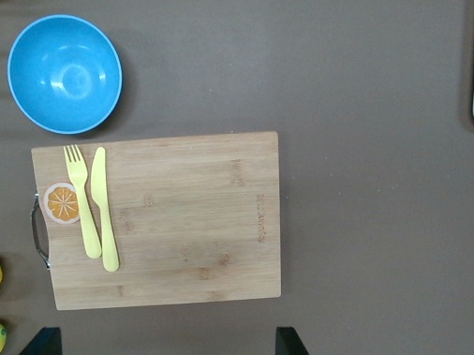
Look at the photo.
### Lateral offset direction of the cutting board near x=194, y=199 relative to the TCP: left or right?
right

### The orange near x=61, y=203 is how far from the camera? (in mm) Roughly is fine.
491

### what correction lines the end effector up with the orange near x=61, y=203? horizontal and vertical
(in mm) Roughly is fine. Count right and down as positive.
-167, -25

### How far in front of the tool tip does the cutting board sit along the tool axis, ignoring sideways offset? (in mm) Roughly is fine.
334

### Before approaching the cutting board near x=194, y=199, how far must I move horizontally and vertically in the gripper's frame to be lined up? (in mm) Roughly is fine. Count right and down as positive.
13, -31

